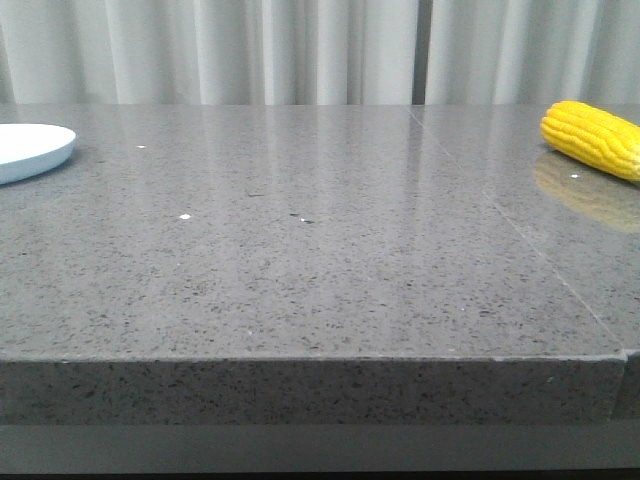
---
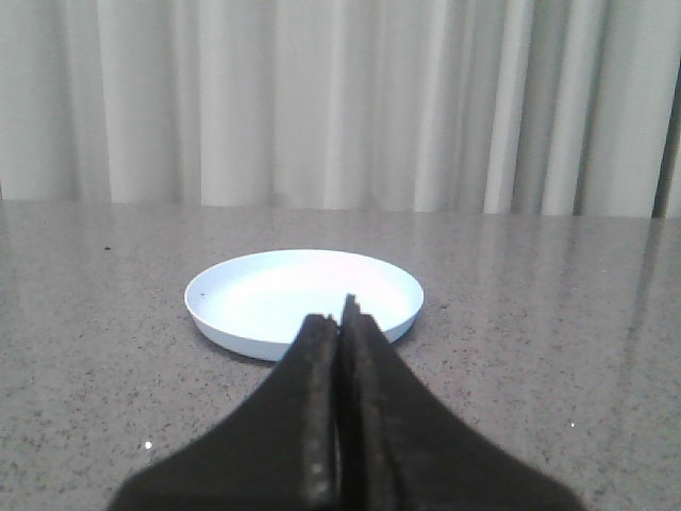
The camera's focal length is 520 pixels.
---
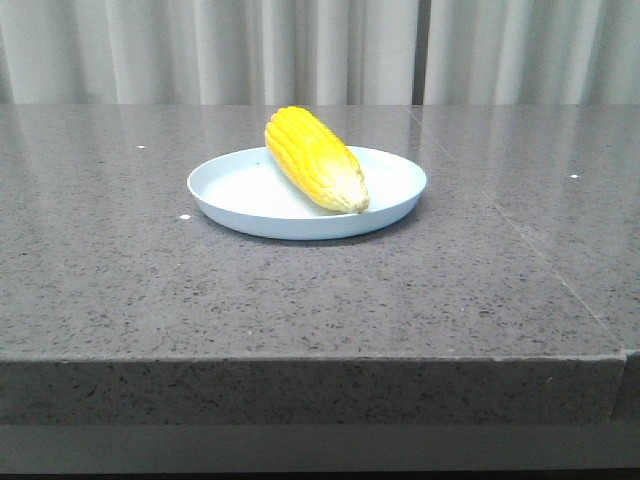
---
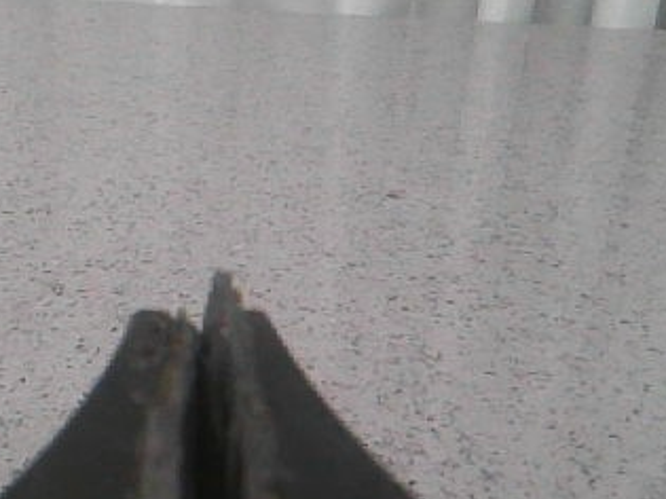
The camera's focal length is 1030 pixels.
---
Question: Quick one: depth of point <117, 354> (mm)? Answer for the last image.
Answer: 108 mm

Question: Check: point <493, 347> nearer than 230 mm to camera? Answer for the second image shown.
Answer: no

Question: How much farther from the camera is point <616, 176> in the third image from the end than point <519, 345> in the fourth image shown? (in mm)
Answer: 431 mm

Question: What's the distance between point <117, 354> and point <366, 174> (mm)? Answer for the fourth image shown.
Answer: 350 mm

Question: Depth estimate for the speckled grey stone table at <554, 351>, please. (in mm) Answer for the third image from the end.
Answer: 364 mm

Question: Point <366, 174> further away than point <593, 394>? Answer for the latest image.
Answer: yes

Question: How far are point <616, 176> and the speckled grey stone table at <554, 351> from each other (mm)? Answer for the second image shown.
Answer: 501 mm

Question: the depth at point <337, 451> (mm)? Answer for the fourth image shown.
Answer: 89 mm

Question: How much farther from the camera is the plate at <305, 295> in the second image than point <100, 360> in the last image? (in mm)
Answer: 154 mm

